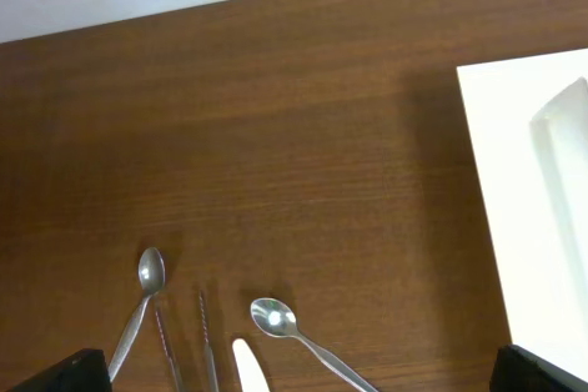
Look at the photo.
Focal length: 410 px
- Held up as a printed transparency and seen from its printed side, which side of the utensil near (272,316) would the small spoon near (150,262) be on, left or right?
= left
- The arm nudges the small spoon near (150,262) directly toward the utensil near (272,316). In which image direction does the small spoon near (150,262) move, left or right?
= right
